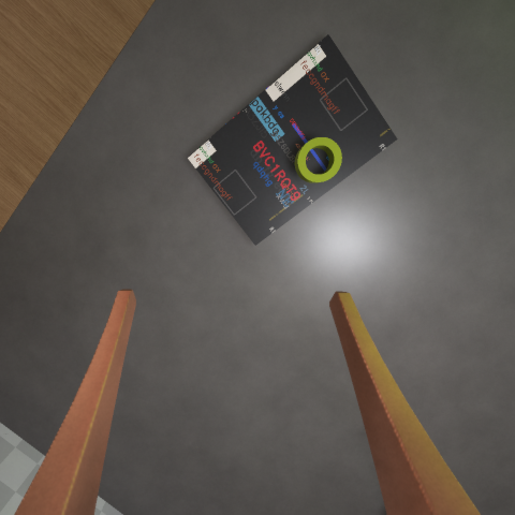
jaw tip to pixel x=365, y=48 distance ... 14.0 inches.
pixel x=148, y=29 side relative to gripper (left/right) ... Left.
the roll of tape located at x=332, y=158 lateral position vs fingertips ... Right 5.0 inches.
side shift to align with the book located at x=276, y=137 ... Right 2.5 inches.
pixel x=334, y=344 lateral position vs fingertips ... Right 6.2 inches.
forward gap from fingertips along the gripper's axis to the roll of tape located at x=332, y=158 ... 9.1 inches.
